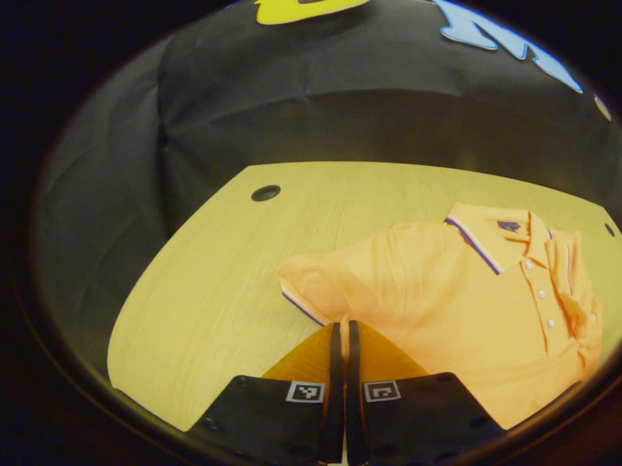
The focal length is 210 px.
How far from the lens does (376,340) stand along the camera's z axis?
0.09 m

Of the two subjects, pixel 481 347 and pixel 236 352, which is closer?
pixel 481 347

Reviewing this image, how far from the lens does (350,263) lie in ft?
0.43

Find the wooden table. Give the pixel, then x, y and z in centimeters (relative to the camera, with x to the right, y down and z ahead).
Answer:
[214, 285], at (-8.0, 4.7, 15.2)

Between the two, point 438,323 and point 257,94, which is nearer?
point 438,323

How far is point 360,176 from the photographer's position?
9.50 inches

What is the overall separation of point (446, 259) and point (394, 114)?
21.4 cm

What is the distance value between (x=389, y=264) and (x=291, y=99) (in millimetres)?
285

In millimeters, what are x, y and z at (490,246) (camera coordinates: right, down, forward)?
(135, 12, 114)

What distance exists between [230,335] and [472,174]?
0.34 m

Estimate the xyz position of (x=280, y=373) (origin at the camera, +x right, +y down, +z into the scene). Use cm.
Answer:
(-1.7, 7.3, 7.5)

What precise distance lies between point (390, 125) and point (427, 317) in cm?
25.3

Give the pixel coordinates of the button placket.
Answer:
[541,295]

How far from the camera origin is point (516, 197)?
0.16 metres

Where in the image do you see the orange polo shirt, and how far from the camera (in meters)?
(448,304), 0.099 meters

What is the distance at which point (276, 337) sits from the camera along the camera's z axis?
4.50 inches

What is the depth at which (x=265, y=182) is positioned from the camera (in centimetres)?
26.7

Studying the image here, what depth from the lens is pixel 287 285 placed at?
13.1cm

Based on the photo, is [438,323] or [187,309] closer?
[438,323]

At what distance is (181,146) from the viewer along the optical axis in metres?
0.37
